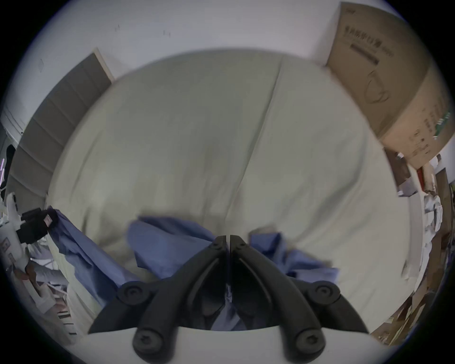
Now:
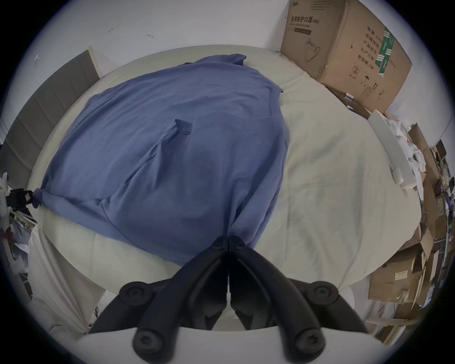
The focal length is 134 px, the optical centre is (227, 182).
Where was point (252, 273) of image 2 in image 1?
on the gripper
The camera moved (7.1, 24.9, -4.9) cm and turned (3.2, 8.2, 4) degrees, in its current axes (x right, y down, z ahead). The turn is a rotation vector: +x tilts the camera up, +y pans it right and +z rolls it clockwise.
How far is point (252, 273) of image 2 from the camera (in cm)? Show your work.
Match in image 1: it moves with the camera, so can't triangulate
Depth by eye: about 6.1 cm
